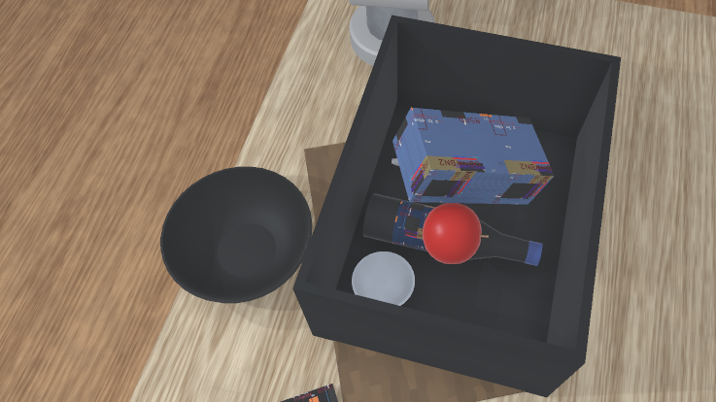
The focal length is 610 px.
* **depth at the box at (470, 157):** 68.9 centimetres
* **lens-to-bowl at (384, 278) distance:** 80.4 centimetres
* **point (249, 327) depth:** 79.0 centimetres
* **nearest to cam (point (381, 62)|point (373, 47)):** point (381, 62)
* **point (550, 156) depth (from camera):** 88.5 centimetres
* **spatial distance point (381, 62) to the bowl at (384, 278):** 28.0 centimetres
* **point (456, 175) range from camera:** 67.6 centimetres
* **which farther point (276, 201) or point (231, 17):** point (231, 17)
